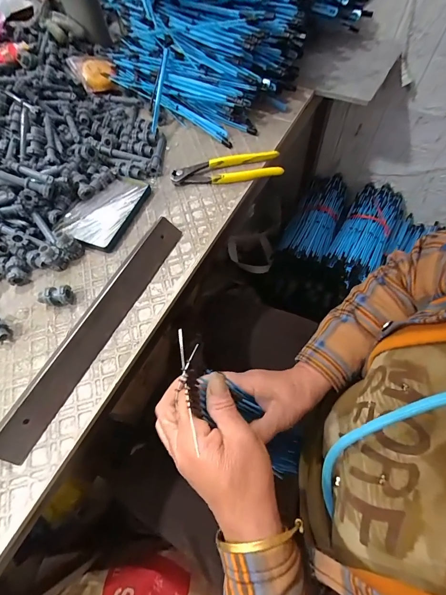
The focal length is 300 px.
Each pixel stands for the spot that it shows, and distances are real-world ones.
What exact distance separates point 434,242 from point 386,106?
47.4cm

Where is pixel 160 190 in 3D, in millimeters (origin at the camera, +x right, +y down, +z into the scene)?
(-96, -164, 455)

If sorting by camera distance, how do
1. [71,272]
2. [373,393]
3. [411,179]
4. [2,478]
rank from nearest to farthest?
[373,393], [2,478], [71,272], [411,179]

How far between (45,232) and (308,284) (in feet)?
2.062

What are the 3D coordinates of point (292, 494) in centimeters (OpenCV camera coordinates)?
(10.6, 30.0, 45.1)

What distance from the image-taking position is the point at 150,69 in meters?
0.510

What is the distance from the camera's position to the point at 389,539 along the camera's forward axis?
0.184 m

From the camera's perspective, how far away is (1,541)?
27.1 centimetres

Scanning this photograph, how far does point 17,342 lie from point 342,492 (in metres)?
0.381

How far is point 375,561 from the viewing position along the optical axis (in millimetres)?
190

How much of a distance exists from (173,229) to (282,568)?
359 mm

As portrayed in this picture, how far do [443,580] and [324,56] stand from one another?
71.1 cm

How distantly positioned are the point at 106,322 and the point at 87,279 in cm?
7.7

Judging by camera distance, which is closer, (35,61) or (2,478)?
(2,478)

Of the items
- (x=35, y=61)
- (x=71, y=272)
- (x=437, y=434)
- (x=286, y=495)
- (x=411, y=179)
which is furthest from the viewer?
(x=411, y=179)

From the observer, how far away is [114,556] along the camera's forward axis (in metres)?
0.610

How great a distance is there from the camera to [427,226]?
82.1 cm

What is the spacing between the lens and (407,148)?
0.693m

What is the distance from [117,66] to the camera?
53.1cm

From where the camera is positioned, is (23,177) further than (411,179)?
No

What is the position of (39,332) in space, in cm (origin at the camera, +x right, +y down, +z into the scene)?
(-22.5, 4.2, 36.3)

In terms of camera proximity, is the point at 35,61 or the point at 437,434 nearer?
the point at 437,434

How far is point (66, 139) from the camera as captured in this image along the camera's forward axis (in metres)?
0.466
